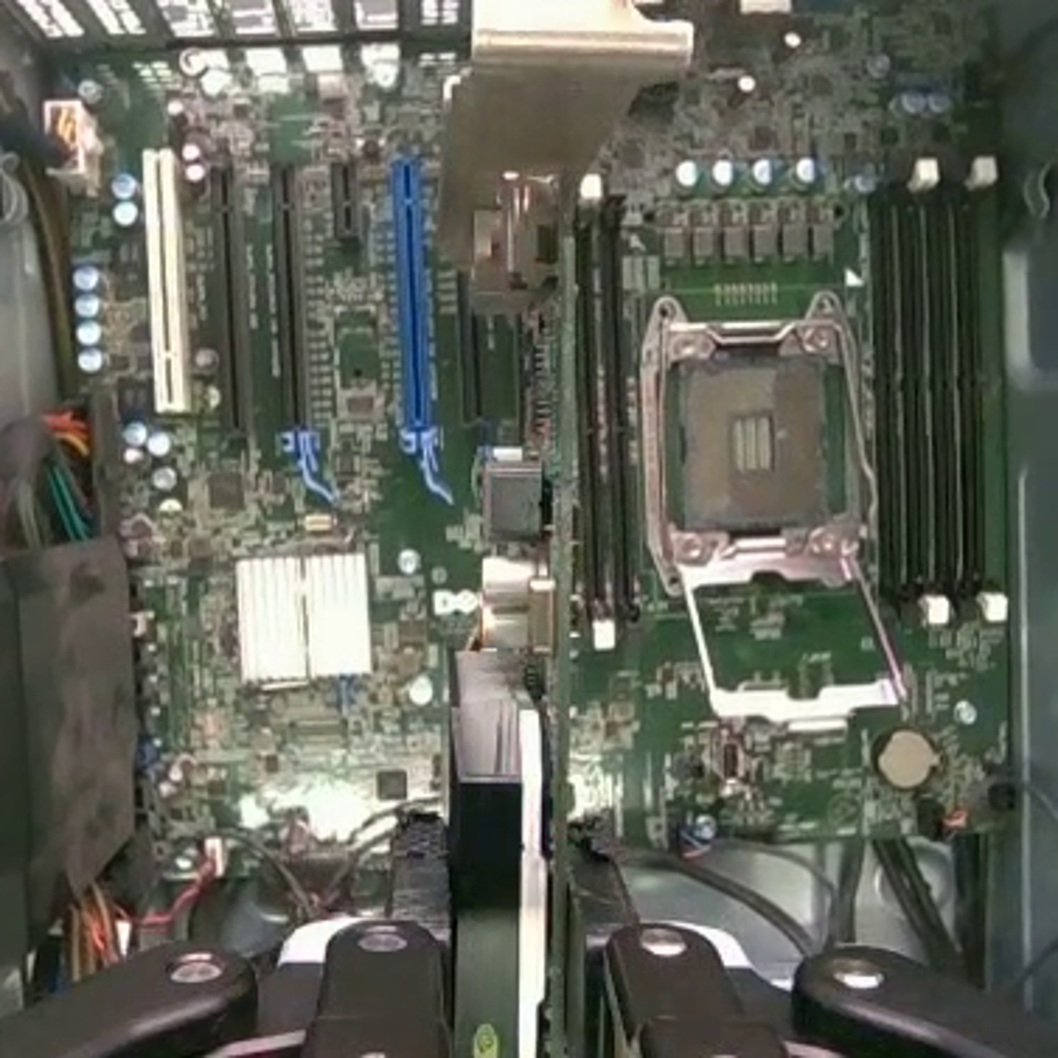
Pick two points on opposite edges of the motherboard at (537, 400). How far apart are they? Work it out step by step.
Real size ≈ 30.6 cm
Opposite edges: (113, 417), (996, 382)
Size in pixels = √((996 - 113)² + (417 - 382)²) = 884 px
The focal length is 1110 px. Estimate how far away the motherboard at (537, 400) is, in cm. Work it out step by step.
Depth = focal length × real size / size in pixels = 1110 × 30.6 / 884 = 38.4 cm
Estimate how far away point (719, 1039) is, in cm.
8.5
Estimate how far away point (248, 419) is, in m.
0.375
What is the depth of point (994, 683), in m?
0.392
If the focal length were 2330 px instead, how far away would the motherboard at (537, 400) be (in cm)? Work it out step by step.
Depth = focal length × real size / size in pixels = 2330 × 30.6 / 884 = 80.7 cm
